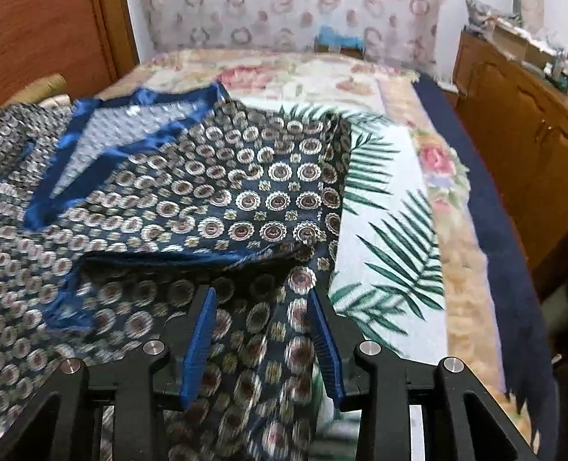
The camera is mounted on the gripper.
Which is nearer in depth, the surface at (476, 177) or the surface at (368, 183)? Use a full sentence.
Of the surface at (476, 177) and the surface at (368, 183), the shallower in depth is the surface at (368, 183).
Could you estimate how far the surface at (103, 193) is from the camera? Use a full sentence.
Seen from the camera, the surface at (103, 193) lies at a depth of 21.5 centimetres.
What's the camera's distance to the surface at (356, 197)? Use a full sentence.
The distance from the camera to the surface at (356, 197) comes out to 21.2 centimetres.
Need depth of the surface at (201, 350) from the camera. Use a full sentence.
The distance between the lens and the surface at (201, 350) is 8.8 centimetres.
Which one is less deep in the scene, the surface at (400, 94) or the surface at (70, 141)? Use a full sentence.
Between the surface at (400, 94) and the surface at (70, 141), the one closer to the camera is the surface at (70, 141).
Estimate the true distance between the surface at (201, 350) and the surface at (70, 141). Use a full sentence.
Measured in 3D, the distance from the surface at (201, 350) to the surface at (70, 141) is 32.8 centimetres.
